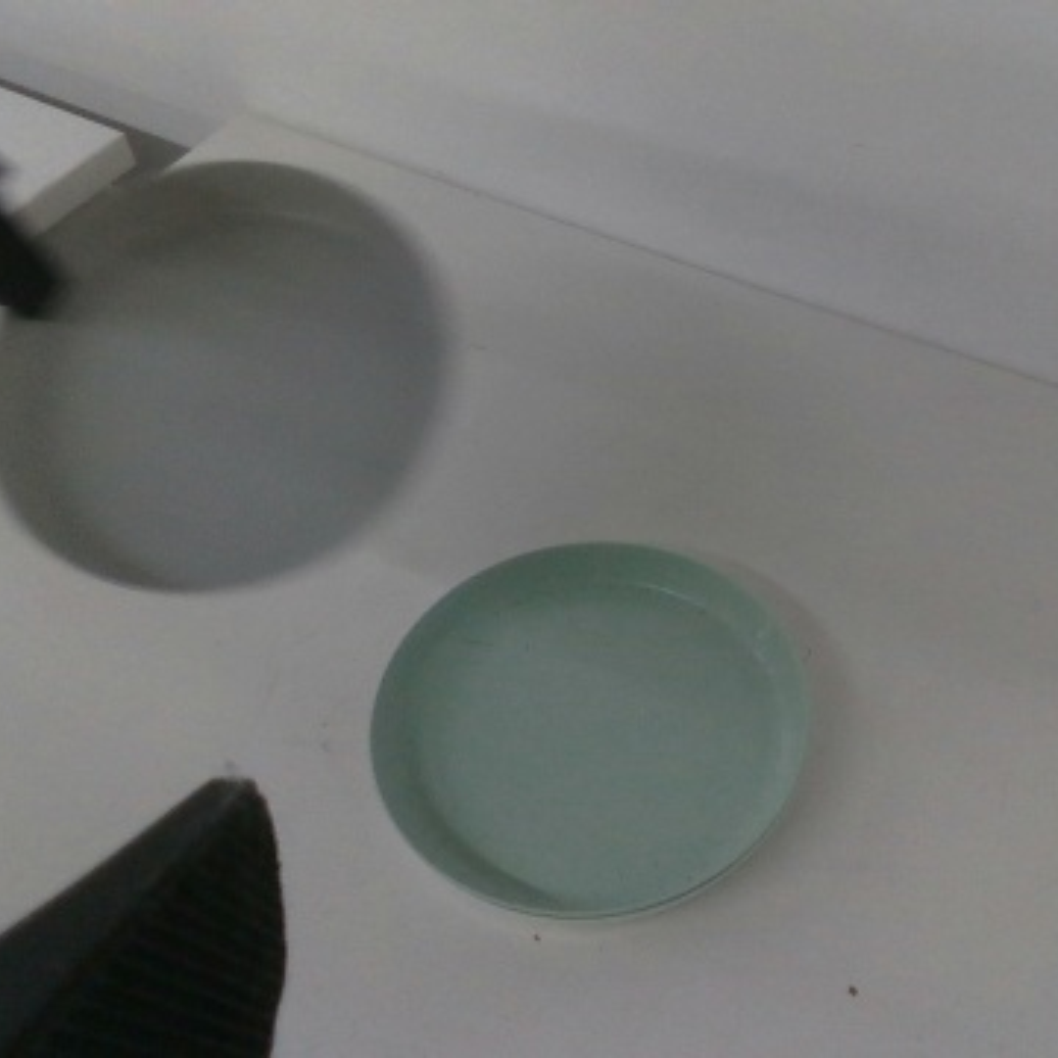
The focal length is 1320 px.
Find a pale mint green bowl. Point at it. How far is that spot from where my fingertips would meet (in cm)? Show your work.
Where the fingertips would meet: pixel (673, 894), depth: about 11.9 cm
Pale mint green bowl: pixel (589, 724), depth: about 57.7 cm
Forward = object depth - fingertip depth = 57.7 - 11.9 = 45.8 cm
Right of the fingertips: about -0.8 cm
Down from the fingertips: about 5.0 cm
Straight-line distance = sqrt(forward^2 + right^2 + down^2) = sqrt(45.8^2 + (-0.8)^2 + 5.0^2) = 46.1 cm
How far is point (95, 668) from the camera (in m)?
0.625
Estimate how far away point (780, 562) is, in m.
0.636
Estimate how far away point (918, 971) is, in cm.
50.2
